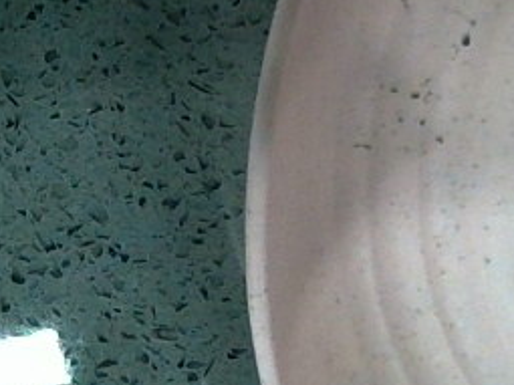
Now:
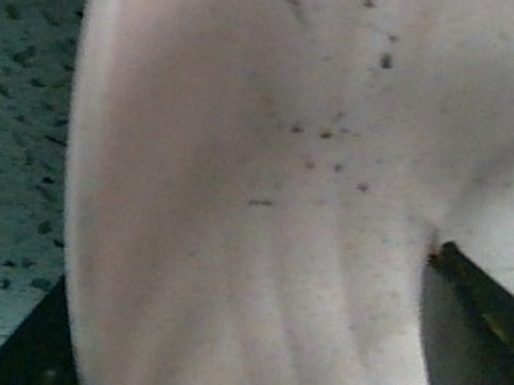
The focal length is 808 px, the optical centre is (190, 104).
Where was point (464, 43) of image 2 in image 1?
out of view
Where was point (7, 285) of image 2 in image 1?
[143, 202]
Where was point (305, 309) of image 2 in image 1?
[384, 234]
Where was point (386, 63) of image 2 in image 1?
[465, 42]
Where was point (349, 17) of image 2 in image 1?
[442, 4]
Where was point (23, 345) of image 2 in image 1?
on the gripper
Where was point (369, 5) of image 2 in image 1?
out of view
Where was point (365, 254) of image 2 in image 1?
[435, 194]
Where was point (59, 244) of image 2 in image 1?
[190, 171]
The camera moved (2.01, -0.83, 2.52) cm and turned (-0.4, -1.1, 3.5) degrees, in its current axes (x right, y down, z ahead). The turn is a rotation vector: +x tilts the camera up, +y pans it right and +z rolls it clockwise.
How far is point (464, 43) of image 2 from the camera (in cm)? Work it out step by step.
In image 1: out of view, so can't triangulate
Depth by eye ≈ 9.9 cm
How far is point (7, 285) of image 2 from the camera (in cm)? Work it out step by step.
In image 1: (143, 202)
Lens distortion: small
Corrected for the turn = (143, 202) rotated by (0.4, 1.1, -3.5) degrees = (164, 198)
Shift in x = 164 − 7 = 157 px
Pixels from centre = 164 − 190 = -26 px
Depth = (focal length × move right − pixels from centre × move ahead) ÷ shift = (808 × 2.01 − (-26) × 2.52) ÷ 157 = (1624.08 − (-65.52)) ÷ 157 = 1689.6 ÷ 157 = 10.8 cm
